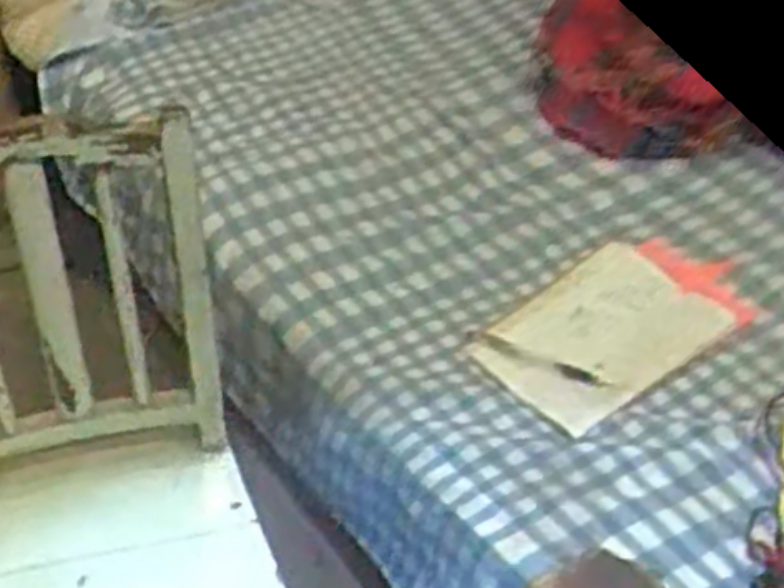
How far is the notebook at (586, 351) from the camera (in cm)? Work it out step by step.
Edge pixels: (465, 349), (741, 313)
Real size ≈ 30.2 cm
Size in pixels = sqrt((741 - 465)^2 + (349 - 313)^2) = 278 px
Focal length ≈ 1060 px
Depth = focal length * real size / size in pixels = 1060 * 30.2 / 278 = 115.2 cm
